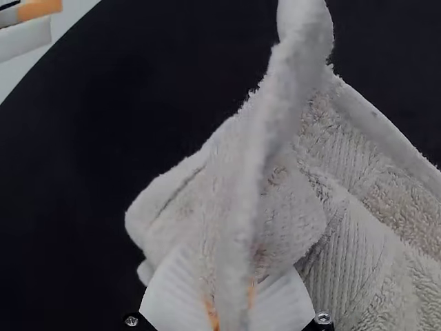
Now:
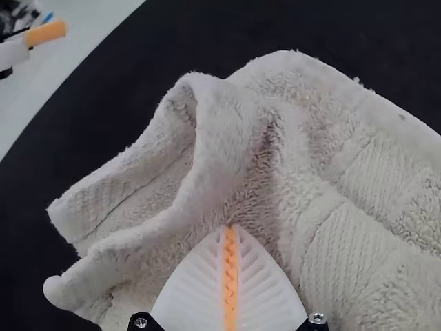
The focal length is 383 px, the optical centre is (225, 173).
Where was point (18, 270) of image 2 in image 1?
[10, 259]
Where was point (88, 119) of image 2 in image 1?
[66, 109]
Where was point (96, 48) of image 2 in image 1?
[61, 36]
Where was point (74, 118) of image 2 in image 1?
[49, 107]
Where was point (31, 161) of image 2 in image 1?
[6, 148]
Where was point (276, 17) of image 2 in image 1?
[250, 23]
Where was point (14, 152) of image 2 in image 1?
out of view
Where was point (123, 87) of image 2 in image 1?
[100, 78]
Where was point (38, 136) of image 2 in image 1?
[10, 123]
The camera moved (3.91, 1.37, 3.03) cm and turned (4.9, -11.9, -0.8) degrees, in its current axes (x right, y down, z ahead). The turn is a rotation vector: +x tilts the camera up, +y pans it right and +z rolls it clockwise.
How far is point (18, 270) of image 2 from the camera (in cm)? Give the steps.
In image 1: (10, 259)
Lens distortion: too large to triangulate
Depth by eye ≈ 23.2 cm
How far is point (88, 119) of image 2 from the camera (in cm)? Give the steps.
In image 1: (66, 109)
Lens distortion: too large to triangulate
Depth by eye ≈ 28.3 cm
